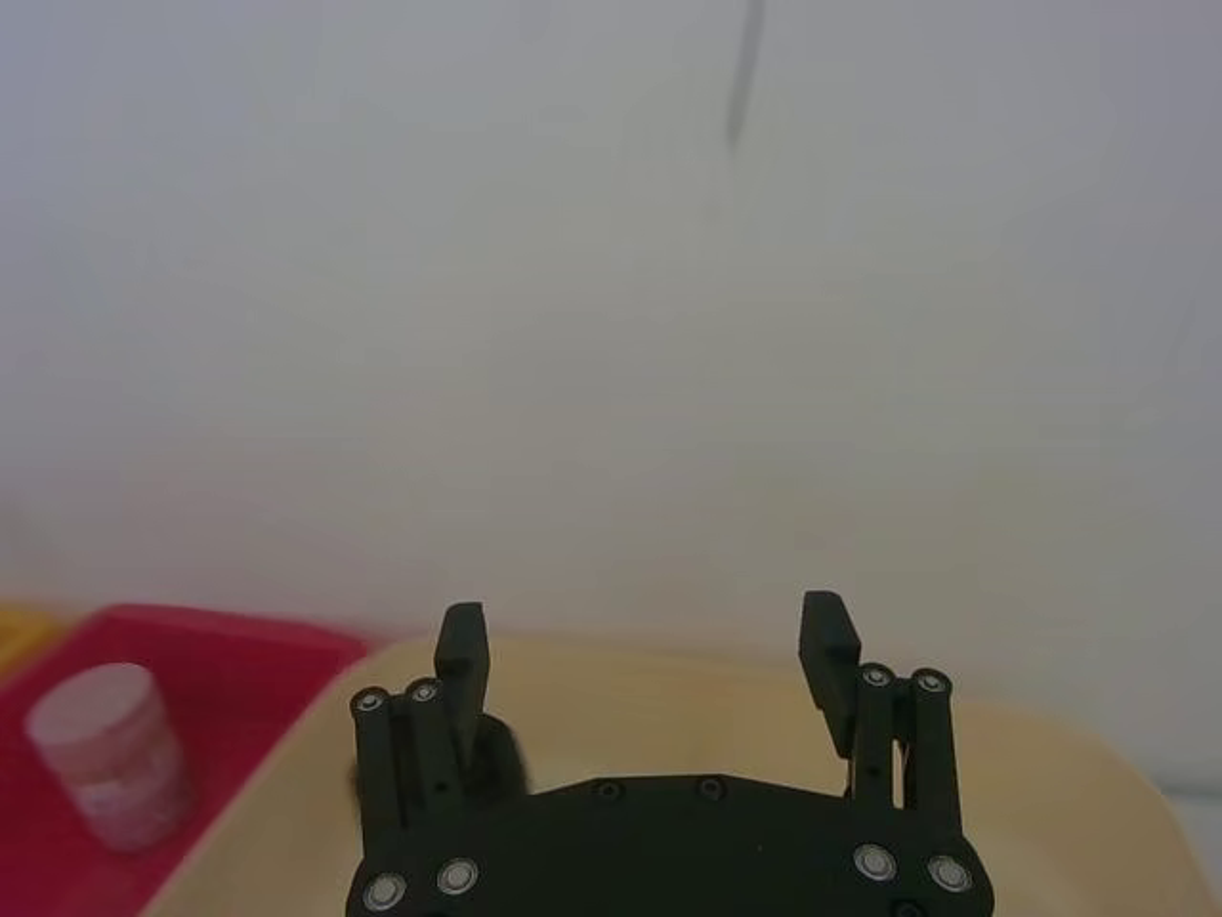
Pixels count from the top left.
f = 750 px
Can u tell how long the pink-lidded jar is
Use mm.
91
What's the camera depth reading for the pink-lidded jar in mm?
331
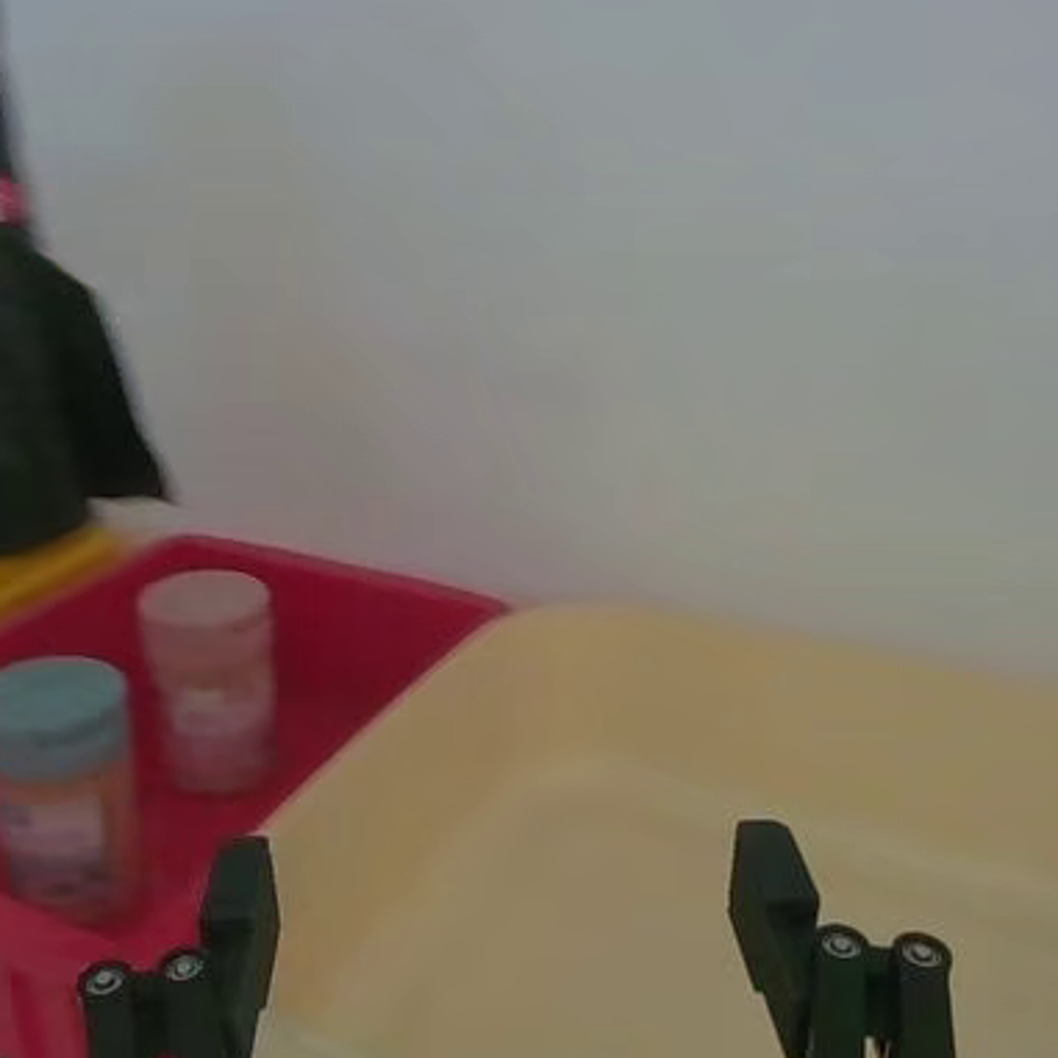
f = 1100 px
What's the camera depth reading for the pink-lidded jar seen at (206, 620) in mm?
410
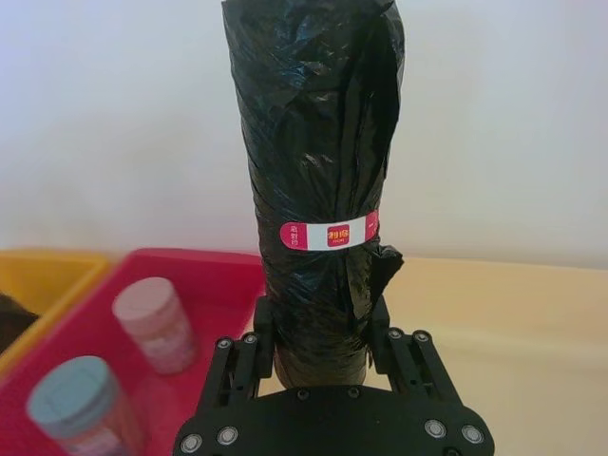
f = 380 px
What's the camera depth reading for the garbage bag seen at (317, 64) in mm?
83
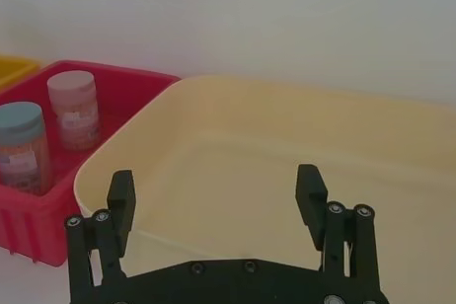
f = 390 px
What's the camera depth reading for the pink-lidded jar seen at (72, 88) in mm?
406
